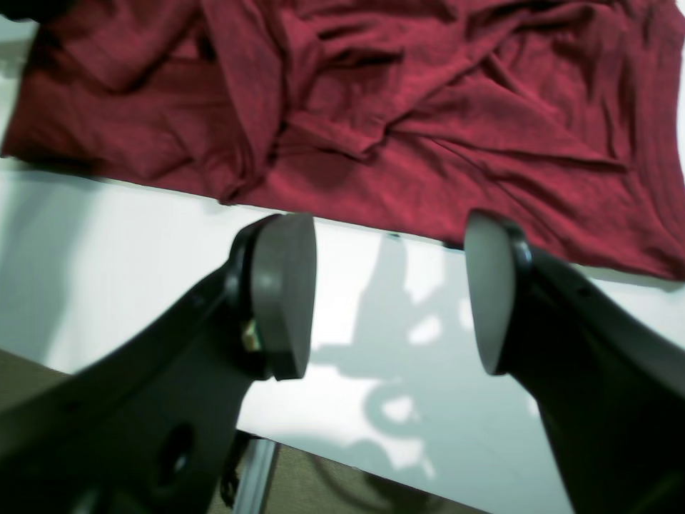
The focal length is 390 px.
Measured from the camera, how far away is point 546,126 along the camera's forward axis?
11.00 inches

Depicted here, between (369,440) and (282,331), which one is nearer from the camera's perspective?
(282,331)

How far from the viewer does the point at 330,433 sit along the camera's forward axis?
0.270 m

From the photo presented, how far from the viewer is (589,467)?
0.209ft

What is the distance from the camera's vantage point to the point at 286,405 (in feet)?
0.906

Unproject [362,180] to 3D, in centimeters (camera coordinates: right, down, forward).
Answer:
(1.6, -5.7, 29.2)

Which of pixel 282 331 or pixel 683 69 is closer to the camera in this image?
pixel 282 331

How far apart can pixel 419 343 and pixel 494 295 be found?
19.0 cm

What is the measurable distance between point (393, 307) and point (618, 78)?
0.831 feet

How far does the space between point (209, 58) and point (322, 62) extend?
88mm

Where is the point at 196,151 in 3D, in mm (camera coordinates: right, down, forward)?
(-104, -76, 296)

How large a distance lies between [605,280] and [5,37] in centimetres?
50.3

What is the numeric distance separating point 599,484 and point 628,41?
356 mm

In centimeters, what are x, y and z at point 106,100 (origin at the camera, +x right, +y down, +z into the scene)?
(-17.2, -11.5, 30.8)

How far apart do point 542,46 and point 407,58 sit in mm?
114

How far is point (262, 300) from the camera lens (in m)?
0.085

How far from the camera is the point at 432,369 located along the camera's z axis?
0.270 m

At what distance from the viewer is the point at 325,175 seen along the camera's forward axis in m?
0.295

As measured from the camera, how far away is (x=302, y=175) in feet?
0.974

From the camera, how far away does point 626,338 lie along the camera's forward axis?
2.29 inches
